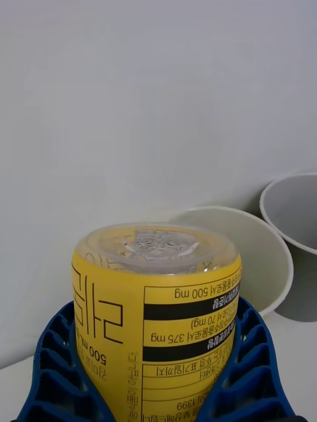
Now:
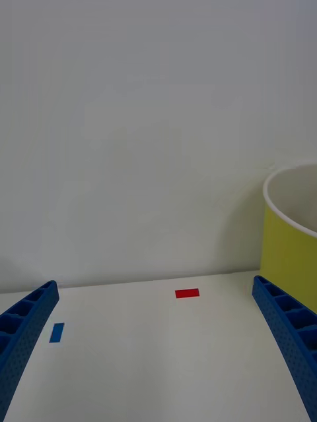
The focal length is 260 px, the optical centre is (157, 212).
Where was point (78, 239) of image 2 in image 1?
out of view
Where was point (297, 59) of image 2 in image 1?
[143, 144]
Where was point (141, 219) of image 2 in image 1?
[38, 303]
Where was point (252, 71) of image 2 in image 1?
[102, 162]
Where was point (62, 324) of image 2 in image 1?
out of view
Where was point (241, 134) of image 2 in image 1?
[112, 212]
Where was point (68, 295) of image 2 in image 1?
out of view
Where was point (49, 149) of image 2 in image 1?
out of view
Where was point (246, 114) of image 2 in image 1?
[111, 196]
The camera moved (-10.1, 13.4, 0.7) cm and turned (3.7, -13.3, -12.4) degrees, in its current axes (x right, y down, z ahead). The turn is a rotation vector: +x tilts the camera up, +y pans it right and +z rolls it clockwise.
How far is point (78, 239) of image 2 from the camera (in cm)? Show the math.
Match in image 1: out of view, so can't triangulate
Estimated depth: about 47.5 cm
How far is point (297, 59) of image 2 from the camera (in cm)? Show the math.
Match in image 1: (143, 144)
Lens distortion: small
Without the rotation = (143, 144) rotated by (-3.7, 13.3, 12.4) degrees = (217, 166)
Disparity in y = 166 - 59 = 107 px
Pixels from centre = 166 - 212 = -46 px
Depth = (focal length * move down - pixels from centre * move ahead) / disparity = (260 * 13.4 - (-46) * 0.7) / 107 = (3484 - (-32.2)) / 107 = 3516.2 / 107 = 32.9 cm
